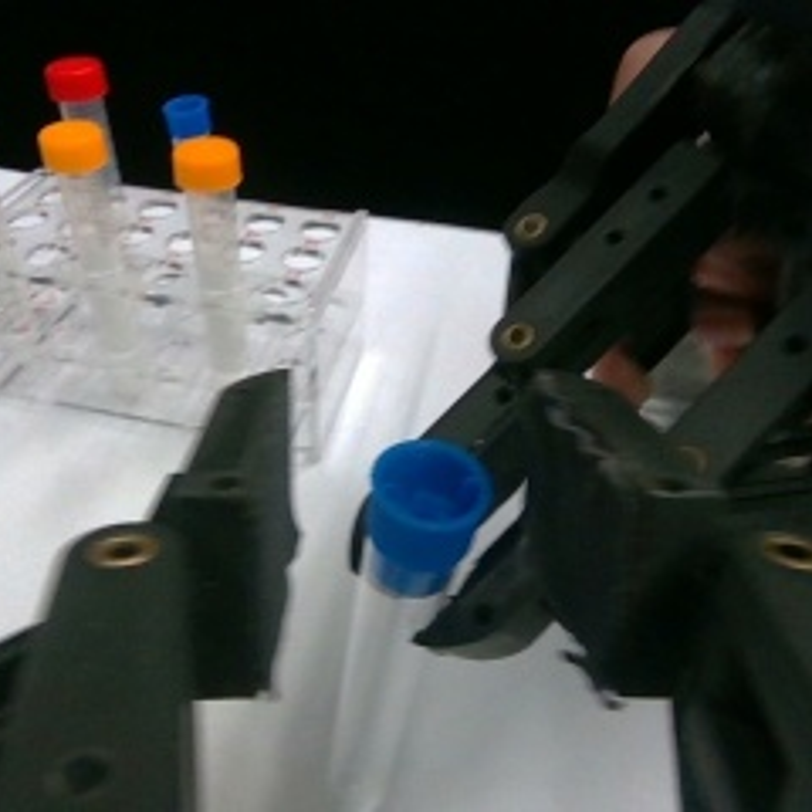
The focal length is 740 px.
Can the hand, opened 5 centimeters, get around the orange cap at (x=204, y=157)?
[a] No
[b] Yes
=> b
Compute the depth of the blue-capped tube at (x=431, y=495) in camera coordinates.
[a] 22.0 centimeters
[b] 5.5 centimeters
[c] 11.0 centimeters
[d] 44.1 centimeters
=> c
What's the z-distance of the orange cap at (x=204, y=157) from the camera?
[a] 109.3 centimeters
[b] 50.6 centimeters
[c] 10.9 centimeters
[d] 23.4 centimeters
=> d
